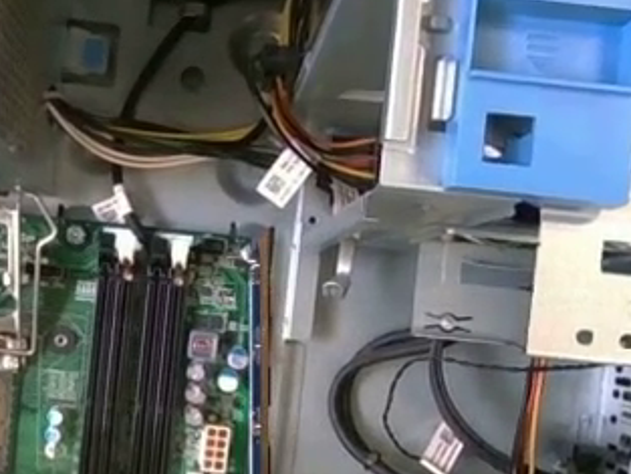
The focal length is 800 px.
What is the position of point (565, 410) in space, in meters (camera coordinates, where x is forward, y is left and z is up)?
(0.355, -0.107, -0.076)

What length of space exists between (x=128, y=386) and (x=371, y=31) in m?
0.170

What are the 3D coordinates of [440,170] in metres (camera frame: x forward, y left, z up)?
(0.187, -0.027, 0.014)

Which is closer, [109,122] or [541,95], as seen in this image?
[541,95]

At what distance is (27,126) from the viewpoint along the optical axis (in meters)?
0.276

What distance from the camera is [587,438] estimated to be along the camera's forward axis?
0.354 metres

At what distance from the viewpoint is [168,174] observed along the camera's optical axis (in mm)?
333

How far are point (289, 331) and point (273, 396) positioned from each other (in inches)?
1.11

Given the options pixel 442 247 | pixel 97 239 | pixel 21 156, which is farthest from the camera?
pixel 97 239

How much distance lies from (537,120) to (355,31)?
0.059m

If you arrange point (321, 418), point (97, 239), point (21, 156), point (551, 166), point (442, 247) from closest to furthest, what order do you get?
point (551, 166)
point (21, 156)
point (442, 247)
point (97, 239)
point (321, 418)

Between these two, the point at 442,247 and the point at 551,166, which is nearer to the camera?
the point at 551,166

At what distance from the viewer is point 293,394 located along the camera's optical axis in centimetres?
33.8

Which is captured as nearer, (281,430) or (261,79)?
(261,79)

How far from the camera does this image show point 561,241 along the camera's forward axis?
0.626 ft

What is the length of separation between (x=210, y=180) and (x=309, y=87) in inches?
3.19

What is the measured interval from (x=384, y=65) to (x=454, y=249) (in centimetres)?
8.1

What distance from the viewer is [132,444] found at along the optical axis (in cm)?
30.7

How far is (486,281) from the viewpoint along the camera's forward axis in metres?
0.295

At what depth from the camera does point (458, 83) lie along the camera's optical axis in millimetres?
183

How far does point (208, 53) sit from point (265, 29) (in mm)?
26

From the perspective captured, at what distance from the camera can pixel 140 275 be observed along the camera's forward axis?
0.312 meters

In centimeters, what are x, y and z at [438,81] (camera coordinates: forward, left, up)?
(18.6, -2.6, 3.4)
